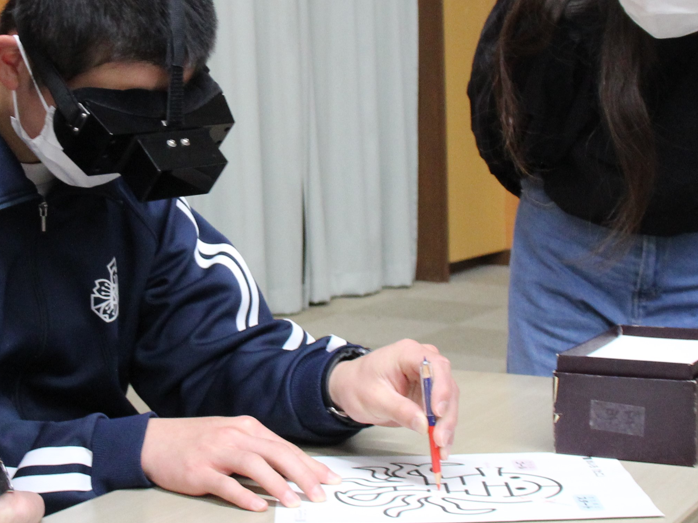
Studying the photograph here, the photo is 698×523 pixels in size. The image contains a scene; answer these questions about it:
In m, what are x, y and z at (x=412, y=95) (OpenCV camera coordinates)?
(0.29, -0.77, 6.05)

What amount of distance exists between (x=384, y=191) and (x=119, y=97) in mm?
4654

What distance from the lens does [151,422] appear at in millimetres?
1248

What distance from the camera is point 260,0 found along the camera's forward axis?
16.9ft

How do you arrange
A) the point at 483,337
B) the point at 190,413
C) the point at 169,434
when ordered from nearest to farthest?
the point at 169,434, the point at 190,413, the point at 483,337

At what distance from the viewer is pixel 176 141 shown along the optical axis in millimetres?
1245

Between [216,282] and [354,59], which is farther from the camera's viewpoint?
[354,59]

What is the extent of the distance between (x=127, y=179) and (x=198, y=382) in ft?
0.98

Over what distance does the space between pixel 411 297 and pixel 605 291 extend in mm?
4033

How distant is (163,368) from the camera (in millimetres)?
1499

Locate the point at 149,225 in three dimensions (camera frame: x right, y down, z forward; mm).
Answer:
(-226, -40, 1465)

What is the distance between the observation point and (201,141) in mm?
1251

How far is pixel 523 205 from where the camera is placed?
1815 mm

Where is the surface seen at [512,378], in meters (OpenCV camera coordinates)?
(0.20, 0.14, 1.65)

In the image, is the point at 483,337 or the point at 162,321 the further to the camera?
the point at 483,337

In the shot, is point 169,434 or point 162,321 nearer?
point 169,434

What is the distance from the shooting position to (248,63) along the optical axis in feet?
16.4

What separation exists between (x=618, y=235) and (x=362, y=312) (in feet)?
12.2

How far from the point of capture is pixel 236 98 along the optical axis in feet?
16.4

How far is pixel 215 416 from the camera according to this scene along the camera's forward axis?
4.28 ft

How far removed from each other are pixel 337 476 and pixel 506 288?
477 cm

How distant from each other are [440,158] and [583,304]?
4385 mm

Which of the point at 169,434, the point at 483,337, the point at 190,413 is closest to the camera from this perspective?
the point at 169,434
